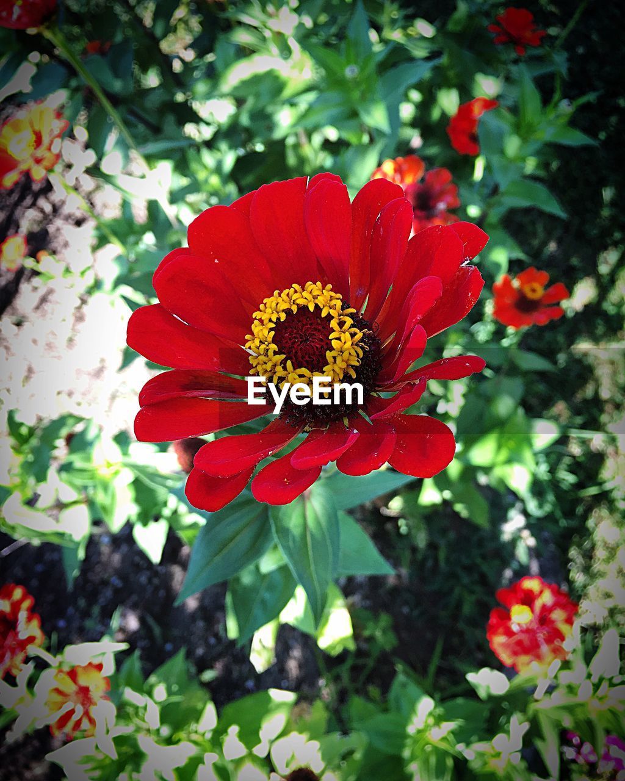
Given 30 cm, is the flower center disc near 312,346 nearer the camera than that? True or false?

true

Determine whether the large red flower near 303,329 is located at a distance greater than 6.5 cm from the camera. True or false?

true

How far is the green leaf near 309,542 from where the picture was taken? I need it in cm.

about 14.6 cm

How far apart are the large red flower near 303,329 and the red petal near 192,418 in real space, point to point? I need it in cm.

about 2.7 cm

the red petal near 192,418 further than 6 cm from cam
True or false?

true

